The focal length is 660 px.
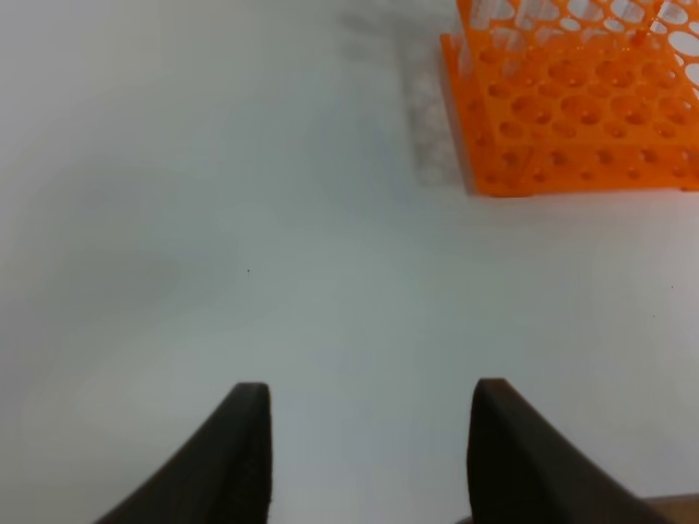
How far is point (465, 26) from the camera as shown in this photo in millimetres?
490

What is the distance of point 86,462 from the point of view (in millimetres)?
345

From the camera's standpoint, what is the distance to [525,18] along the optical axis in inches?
20.24

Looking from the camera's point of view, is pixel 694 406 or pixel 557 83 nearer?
pixel 694 406

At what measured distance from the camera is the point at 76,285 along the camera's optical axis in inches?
15.82

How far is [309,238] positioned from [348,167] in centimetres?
7.0

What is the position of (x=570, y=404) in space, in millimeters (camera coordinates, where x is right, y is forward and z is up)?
(130, 390, -85)

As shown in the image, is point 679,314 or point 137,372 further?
point 679,314

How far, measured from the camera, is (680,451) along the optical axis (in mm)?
381

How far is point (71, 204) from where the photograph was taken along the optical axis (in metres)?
0.435

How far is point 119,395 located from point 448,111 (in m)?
0.318

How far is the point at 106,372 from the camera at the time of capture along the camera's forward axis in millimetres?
372

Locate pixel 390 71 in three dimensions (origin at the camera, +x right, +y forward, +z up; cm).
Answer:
(3.4, 54.1, 15.1)

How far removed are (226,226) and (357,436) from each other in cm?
16.2

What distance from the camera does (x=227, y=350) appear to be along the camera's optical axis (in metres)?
0.387

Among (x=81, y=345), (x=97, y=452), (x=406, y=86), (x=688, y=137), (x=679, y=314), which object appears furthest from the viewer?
(x=406, y=86)

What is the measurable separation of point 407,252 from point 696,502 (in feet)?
0.717

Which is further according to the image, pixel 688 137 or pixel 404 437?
pixel 688 137

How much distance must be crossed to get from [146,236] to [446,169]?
215 millimetres

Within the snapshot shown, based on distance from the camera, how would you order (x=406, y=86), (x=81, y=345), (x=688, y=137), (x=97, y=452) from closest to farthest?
(x=97, y=452)
(x=81, y=345)
(x=688, y=137)
(x=406, y=86)

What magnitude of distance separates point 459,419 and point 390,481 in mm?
54

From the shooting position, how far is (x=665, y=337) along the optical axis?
424mm

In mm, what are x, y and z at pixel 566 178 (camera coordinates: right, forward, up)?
(156, 479, 57)
